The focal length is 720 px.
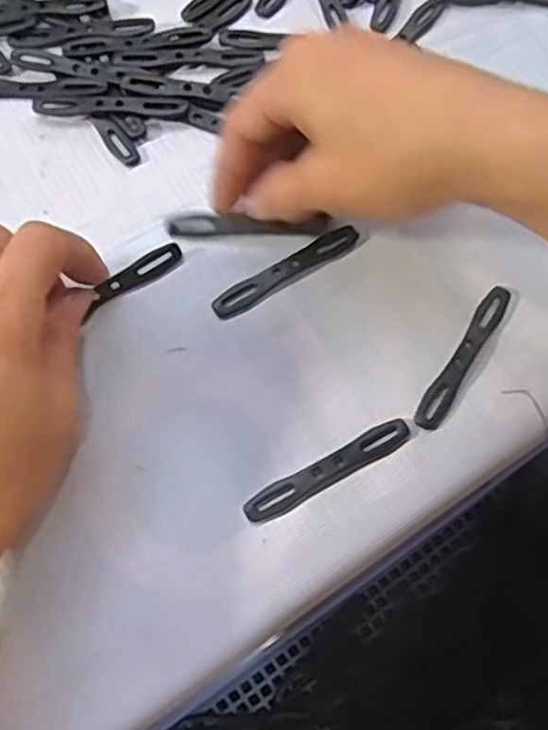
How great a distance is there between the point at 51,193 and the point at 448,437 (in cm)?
19.9

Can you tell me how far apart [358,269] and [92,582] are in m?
0.16

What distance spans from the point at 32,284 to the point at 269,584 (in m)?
0.13

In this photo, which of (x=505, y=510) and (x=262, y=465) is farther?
(x=505, y=510)

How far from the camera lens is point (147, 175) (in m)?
0.32

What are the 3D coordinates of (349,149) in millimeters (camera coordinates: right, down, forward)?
(24, -69, 228)

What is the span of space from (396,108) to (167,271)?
0.415 ft

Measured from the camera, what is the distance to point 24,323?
237mm

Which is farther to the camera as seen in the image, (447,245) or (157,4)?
(157,4)

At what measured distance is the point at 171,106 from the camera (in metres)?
0.32

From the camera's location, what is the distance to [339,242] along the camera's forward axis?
30.4 centimetres

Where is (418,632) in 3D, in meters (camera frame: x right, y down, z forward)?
(0.080, 0.148, 0.402)

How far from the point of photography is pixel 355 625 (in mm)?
404

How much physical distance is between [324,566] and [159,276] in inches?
5.26

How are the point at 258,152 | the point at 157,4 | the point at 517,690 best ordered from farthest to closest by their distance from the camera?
1. the point at 517,690
2. the point at 157,4
3. the point at 258,152

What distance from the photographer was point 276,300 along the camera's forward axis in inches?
11.61

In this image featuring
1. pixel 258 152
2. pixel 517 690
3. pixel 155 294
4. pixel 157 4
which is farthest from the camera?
pixel 517 690

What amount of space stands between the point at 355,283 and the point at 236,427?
0.08 m

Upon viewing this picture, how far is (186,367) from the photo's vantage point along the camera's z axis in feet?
0.95

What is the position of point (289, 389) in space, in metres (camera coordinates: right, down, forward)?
(0.006, 0.010, 0.286)

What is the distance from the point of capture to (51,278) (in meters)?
0.25

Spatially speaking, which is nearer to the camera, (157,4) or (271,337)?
(271,337)

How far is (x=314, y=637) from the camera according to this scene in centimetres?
40.2
